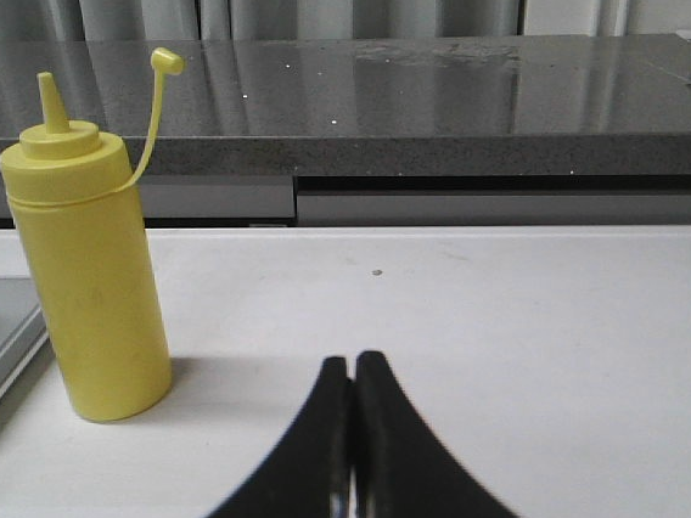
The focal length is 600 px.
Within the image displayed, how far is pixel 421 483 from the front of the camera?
0.239 feet

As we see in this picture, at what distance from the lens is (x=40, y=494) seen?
32.3cm

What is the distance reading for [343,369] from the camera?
0.108 metres

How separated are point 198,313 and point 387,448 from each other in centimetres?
40.8

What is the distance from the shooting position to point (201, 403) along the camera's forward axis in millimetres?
380

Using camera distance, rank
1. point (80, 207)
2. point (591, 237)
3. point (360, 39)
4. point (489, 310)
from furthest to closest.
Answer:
point (360, 39) → point (591, 237) → point (489, 310) → point (80, 207)

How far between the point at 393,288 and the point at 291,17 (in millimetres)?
817

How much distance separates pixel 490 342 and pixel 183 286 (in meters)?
0.256

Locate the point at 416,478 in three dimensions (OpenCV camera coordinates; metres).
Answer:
(0.009, 0.027, 0.074)

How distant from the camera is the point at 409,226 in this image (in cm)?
59.4

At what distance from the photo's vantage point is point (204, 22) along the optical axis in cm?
109.5

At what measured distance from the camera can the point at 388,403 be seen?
0.306 feet

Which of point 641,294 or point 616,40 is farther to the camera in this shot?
point 616,40

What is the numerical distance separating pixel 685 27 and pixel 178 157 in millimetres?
959

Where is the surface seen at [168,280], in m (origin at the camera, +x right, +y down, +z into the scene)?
(-0.152, 0.018, 0.517)

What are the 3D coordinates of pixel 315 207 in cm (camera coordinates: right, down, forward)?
(-3.0, -5.2, 60.1)

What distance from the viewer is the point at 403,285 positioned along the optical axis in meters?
0.497

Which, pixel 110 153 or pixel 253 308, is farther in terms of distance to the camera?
pixel 253 308

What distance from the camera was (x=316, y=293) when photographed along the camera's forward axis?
49.0 centimetres

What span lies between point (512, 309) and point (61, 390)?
32.1cm

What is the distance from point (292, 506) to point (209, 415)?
0.318 m

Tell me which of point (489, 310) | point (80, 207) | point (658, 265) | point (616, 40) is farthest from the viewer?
point (616, 40)

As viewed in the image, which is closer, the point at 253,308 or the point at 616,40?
the point at 253,308
